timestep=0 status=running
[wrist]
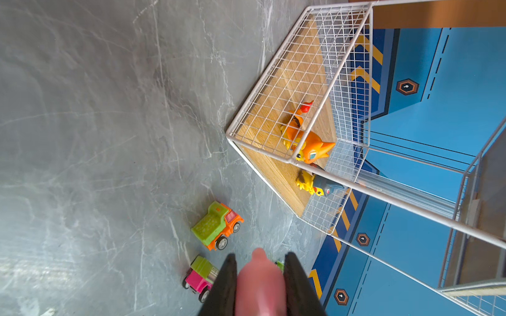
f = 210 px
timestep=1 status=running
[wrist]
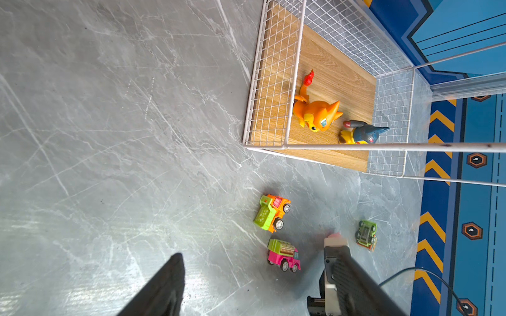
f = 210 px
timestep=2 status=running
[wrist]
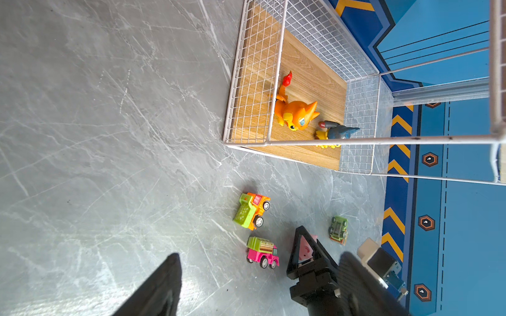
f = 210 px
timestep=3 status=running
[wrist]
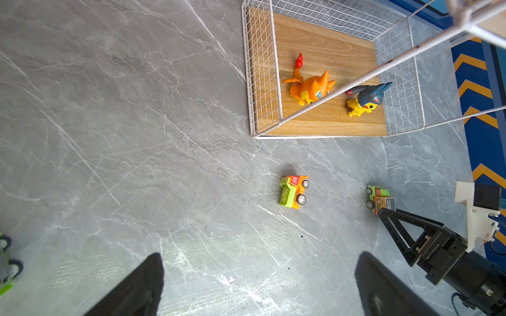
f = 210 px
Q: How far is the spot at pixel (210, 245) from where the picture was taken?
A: Approx. 27.0 cm.
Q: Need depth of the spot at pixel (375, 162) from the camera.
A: Approx. 40.7 cm.
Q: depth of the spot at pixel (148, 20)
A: Approx. 26.3 cm.
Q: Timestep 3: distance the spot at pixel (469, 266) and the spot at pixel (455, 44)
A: Approx. 70.7 cm.
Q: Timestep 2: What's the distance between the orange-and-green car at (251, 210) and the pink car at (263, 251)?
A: Approx. 6.3 cm.
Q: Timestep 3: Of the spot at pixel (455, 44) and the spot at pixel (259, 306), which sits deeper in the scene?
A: The spot at pixel (455, 44).
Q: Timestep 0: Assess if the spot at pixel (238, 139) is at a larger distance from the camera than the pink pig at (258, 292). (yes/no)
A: Yes.
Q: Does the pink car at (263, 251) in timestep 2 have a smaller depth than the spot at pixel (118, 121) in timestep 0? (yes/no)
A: No.
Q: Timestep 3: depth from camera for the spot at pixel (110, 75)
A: Approx. 24.2 cm.
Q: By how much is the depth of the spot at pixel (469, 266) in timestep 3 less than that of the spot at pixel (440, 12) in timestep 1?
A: 16.0 cm.
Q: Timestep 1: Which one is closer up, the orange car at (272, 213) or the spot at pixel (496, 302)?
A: The orange car at (272, 213).
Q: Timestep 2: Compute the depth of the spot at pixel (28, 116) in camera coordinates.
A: Approx. 16.4 cm.
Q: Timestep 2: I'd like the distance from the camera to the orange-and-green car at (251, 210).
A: Approx. 28.0 cm.
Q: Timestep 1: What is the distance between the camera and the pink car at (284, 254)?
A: Approx. 29.5 cm.
